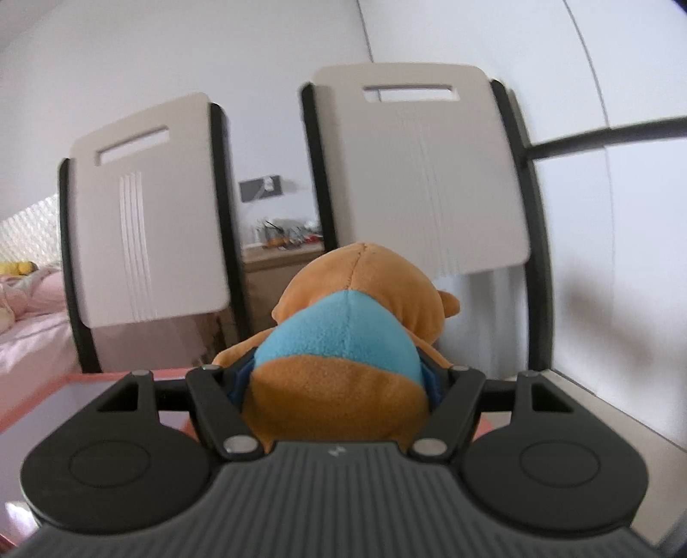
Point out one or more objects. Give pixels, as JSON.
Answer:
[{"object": "orange plush bear", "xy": [357, 326]}]

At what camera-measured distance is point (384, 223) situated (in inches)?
16.45

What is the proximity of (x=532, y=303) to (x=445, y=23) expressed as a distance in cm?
65.1

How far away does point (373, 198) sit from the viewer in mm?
415

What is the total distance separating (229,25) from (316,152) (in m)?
1.338

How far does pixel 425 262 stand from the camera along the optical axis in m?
0.424

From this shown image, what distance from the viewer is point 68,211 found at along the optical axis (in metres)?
0.405

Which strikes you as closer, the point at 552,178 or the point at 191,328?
the point at 552,178

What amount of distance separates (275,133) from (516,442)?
53.30 inches

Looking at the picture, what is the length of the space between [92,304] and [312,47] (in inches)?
52.81

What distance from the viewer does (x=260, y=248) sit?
1109 mm

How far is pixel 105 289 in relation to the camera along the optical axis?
419mm

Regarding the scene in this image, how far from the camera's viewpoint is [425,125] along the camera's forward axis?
41.3 centimetres

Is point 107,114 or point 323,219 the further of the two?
point 107,114

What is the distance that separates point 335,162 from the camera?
16.15 inches

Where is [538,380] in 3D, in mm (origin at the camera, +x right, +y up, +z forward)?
(58, -29, 74)

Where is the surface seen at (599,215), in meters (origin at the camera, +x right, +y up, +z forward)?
(0.344, 0.080, 0.303)
